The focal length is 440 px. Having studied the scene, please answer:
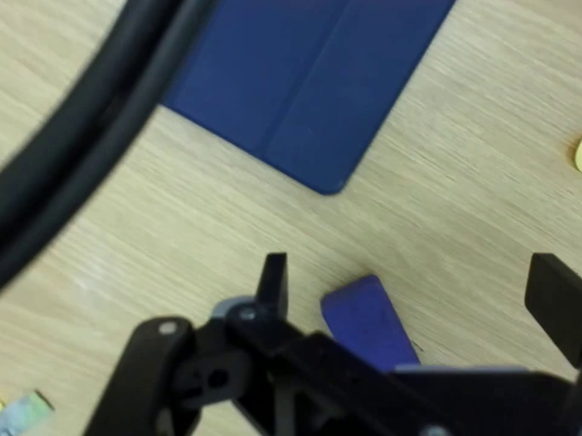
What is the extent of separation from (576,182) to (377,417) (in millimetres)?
337

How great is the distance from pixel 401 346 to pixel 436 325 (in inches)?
1.73

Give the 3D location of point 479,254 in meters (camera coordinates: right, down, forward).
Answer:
(0.149, 0.029, 0.343)

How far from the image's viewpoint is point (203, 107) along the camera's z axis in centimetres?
32.6

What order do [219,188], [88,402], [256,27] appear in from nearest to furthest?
[256,27]
[219,188]
[88,402]

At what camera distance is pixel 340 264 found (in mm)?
351

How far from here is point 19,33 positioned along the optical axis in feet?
1.09

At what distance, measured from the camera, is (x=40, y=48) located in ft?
1.09

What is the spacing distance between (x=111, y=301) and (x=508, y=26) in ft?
1.21

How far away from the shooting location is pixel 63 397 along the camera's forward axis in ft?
1.26

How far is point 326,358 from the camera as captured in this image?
8.9cm

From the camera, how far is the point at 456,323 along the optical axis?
355 millimetres

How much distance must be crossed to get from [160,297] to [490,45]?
0.32 metres

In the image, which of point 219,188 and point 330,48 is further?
point 219,188

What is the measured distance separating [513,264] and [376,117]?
0.16 m

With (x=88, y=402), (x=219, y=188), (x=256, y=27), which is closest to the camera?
(x=256, y=27)

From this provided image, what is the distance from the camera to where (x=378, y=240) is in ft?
1.13

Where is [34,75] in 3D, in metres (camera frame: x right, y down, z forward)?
(-0.184, -0.103, 0.336)

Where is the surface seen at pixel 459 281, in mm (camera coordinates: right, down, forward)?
(135, 51, 348)

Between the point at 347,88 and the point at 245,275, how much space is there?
0.16 metres

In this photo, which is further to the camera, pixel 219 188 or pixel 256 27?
pixel 219 188

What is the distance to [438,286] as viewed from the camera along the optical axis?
350mm
